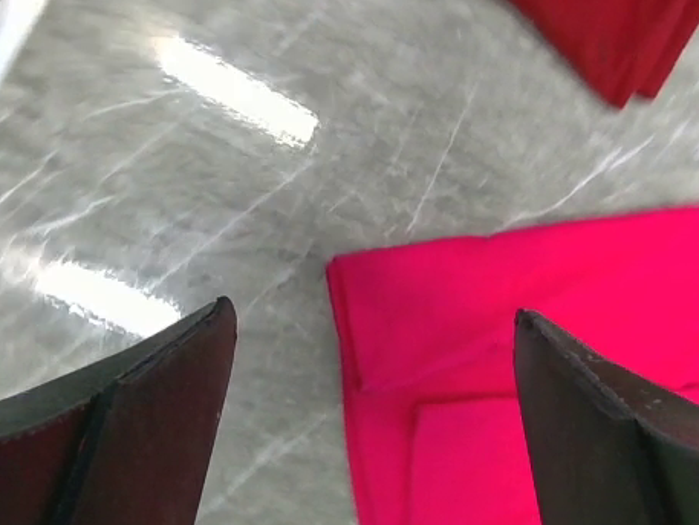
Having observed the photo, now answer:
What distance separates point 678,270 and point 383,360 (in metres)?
0.183

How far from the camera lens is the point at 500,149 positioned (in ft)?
1.008

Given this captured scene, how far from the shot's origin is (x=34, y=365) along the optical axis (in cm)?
28.4

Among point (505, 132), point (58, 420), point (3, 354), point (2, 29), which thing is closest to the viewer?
point (58, 420)

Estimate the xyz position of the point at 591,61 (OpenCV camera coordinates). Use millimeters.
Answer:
(124, -103, 294)

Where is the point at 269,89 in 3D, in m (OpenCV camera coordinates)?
(-0.037, -0.081, 0.282)

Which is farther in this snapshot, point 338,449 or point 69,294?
point 338,449

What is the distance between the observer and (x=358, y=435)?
1.034 feet

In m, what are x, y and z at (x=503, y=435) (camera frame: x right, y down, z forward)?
(0.086, 0.096, 0.330)

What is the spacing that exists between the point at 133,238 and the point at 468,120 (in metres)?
0.172

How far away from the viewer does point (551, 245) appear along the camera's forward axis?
12.50 inches

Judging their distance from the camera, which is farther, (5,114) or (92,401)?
(5,114)

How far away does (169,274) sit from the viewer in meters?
0.288

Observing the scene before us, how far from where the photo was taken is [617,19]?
0.289 metres

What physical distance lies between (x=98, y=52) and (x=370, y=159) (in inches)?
5.12

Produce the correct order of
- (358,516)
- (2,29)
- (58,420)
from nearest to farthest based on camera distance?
1. (58,420)
2. (2,29)
3. (358,516)

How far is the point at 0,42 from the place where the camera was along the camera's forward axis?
260mm

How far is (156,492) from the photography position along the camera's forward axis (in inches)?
4.24

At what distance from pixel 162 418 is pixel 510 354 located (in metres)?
0.247

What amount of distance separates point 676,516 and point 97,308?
0.269 m

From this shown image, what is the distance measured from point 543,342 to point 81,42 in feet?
0.788

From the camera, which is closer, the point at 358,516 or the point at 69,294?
the point at 69,294

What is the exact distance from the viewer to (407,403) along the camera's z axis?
1.032ft
